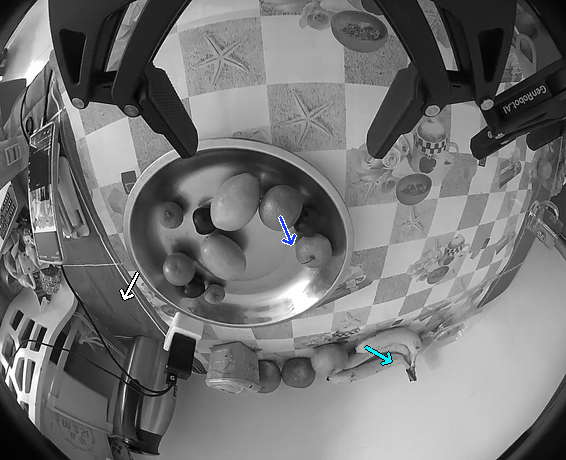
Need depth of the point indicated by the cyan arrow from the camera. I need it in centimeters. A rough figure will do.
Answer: 36
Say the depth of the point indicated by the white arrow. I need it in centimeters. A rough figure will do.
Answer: 27
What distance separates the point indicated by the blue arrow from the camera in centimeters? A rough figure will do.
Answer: 23
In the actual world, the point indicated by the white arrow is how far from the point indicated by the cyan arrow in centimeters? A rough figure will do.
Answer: 54
